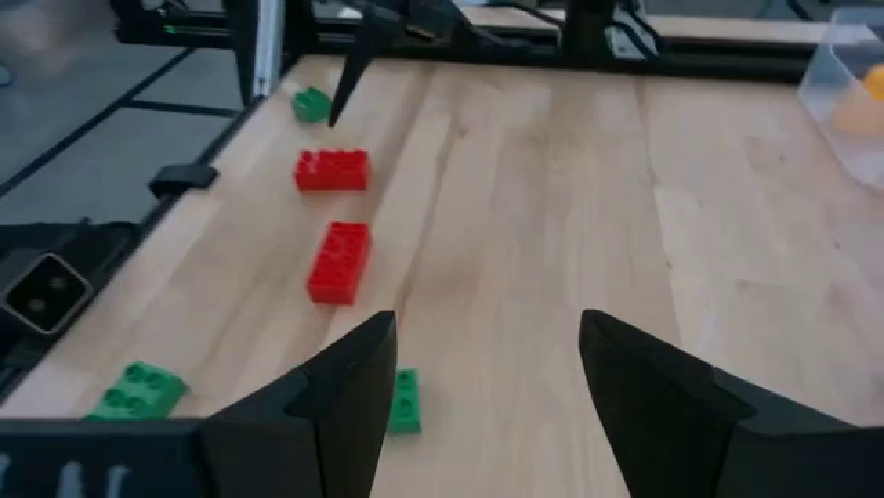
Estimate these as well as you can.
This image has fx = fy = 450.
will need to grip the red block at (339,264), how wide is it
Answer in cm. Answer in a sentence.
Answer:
The red block at (339,264) is roughly 3.5 cm across.
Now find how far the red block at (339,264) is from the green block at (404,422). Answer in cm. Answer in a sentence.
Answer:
The distance from the green block at (404,422) to the red block at (339,264) is 12.5 cm.
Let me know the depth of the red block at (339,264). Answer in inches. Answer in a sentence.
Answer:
The red block at (339,264) appears at a camera distance of 12.6 in.
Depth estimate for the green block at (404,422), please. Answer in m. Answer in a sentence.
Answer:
The distance from the camera to the green block at (404,422) is 0.245 m.
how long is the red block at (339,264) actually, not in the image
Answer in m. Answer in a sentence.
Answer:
The maximum extent of the red block at (339,264) is roughly 0.063 m.
